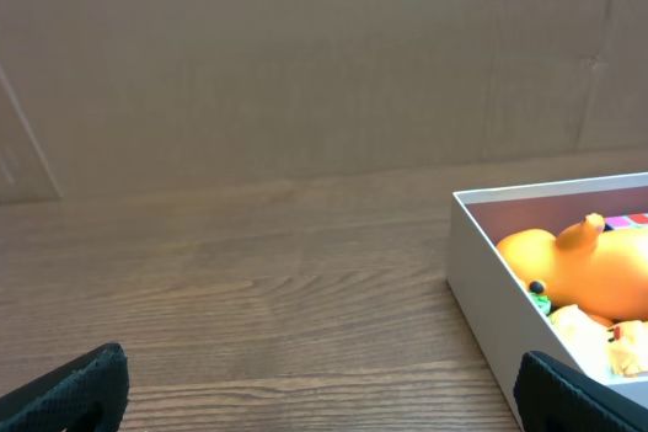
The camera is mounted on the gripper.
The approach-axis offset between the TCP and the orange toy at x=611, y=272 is 15.3 centimeters.
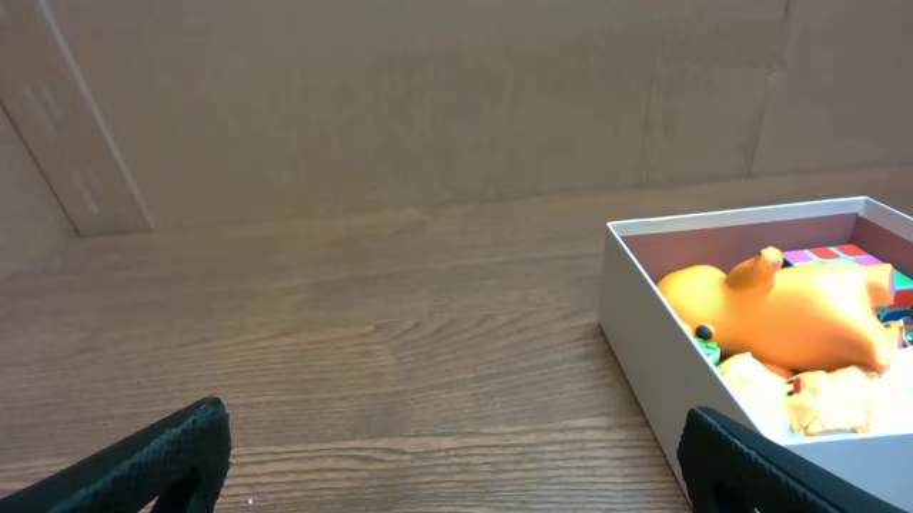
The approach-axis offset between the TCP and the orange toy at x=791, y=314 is 15.3 centimeters.
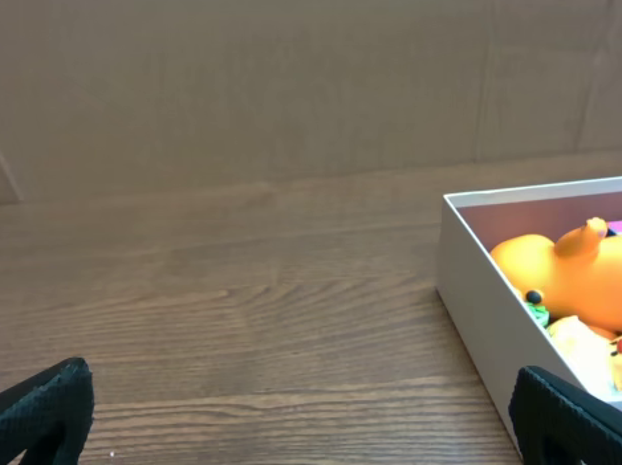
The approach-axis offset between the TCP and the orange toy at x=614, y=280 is 15.3 centimeters.
